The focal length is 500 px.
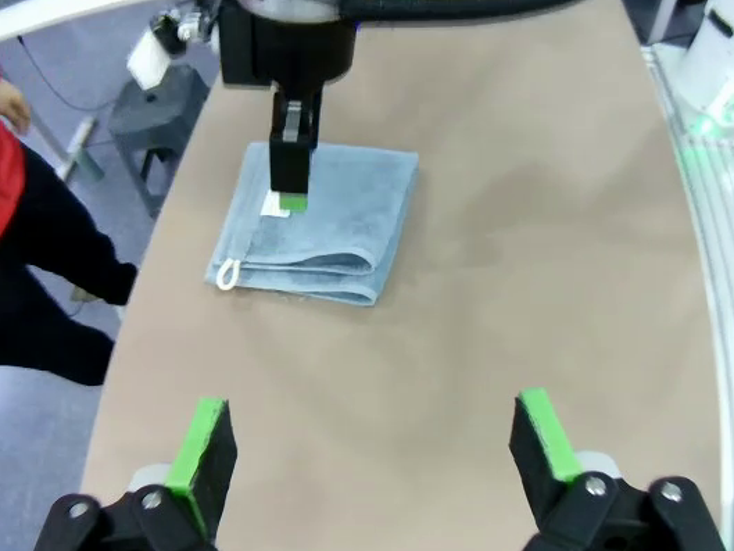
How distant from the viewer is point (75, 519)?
80 millimetres

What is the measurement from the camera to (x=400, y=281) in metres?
0.476

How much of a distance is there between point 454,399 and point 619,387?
152 millimetres

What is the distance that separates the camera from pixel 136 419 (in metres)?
0.433

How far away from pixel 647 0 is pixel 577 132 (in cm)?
230.7

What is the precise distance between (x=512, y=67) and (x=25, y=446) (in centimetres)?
172.2

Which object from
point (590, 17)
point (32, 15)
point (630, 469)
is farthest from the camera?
point (32, 15)

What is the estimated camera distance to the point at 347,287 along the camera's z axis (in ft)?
1.546

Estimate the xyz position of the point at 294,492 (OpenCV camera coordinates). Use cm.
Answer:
(-6.1, 18.2, 39.5)

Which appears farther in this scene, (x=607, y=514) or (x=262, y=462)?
(x=262, y=462)

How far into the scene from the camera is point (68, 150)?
5.829 feet

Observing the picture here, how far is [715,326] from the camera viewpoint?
55.6cm

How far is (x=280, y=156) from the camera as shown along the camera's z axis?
32.4 centimetres

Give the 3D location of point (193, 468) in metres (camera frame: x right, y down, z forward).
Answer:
(-0.038, 0.042, 0.100)

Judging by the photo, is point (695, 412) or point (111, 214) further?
point (111, 214)

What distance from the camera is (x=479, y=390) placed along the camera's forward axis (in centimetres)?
42.0

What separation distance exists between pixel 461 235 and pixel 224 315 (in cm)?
24.6

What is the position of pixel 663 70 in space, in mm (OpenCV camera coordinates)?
(546, -377, 760)

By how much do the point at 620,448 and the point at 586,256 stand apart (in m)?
0.191

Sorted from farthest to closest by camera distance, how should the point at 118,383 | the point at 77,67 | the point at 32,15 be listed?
the point at 77,67 > the point at 32,15 > the point at 118,383

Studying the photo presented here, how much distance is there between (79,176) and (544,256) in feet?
6.446

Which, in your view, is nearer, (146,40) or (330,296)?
(146,40)

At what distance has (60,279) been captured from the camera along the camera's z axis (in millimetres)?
1602
